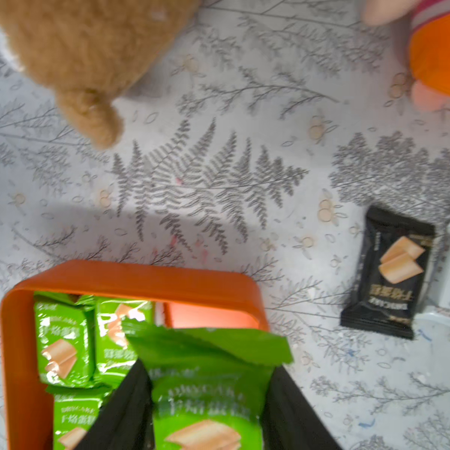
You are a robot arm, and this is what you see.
1. A robot computes the horizontal offset from the green packet at pixel (209, 368) to the black packet at pixel (381, 306) in image pixels, with x increasing rightward. Is that offset positive or negative?
Positive.
2. If a card slides sideways across the lens and the green packet at pixel (209, 368) is still visible after the black packet at pixel (381, 306) is hidden, which side did the card come from, right or left?
Right.
